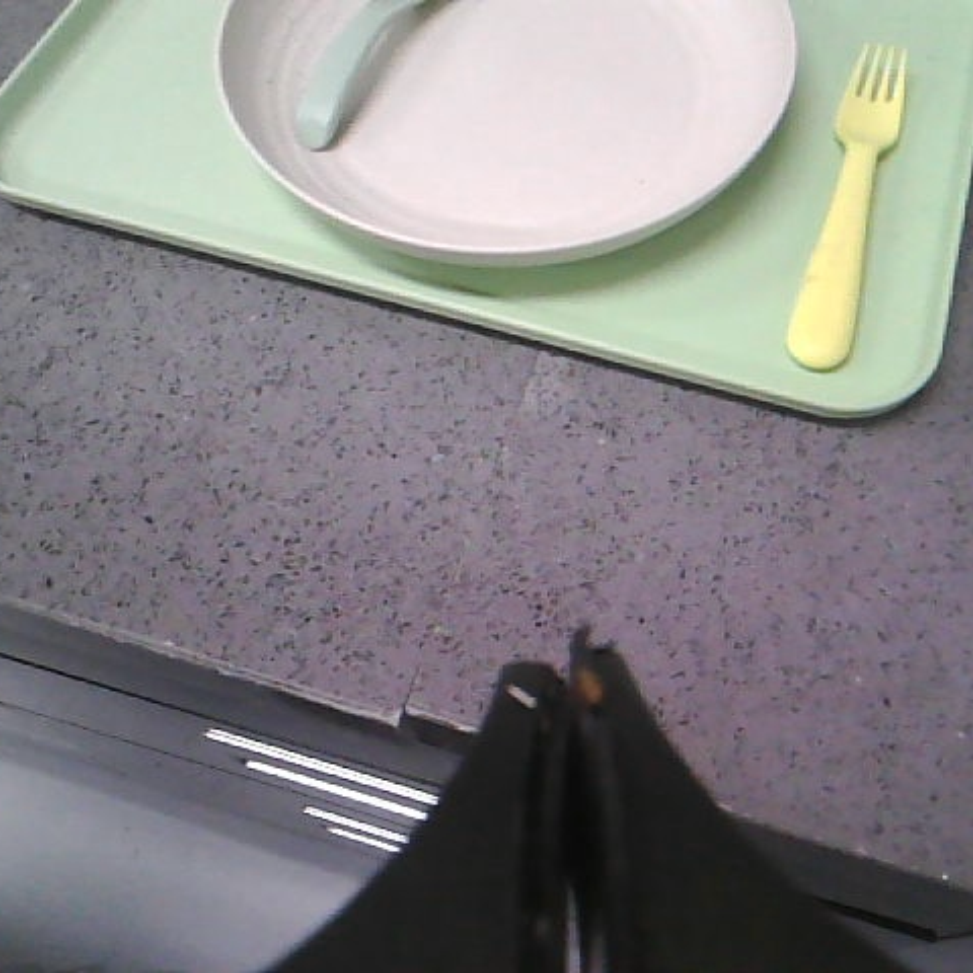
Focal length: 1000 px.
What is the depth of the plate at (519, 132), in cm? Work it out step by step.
True size ~ 19.4 cm
Opposite edges: (240, 132), (771, 132)
Size in pixels = 771 - 240 = 531 px
Distance from the camera = focal length * true size / size in pixels = 1000 * 19.4 / 531 = 36.5 cm
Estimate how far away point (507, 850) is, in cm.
7.5
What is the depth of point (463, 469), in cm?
33.1
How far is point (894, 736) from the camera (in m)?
0.287
